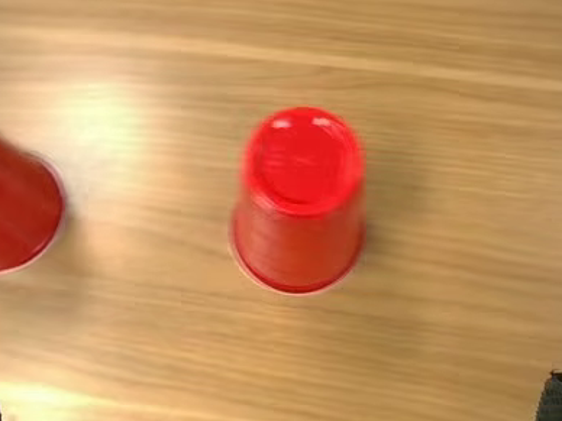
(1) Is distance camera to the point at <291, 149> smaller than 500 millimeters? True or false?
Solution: true
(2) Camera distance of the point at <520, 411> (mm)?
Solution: 358 millimeters
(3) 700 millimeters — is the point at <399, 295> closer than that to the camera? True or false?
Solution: true
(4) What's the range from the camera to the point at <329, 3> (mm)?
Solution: 459 millimeters
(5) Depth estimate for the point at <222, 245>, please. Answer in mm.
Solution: 394 millimeters
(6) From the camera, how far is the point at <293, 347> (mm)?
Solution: 371 millimeters
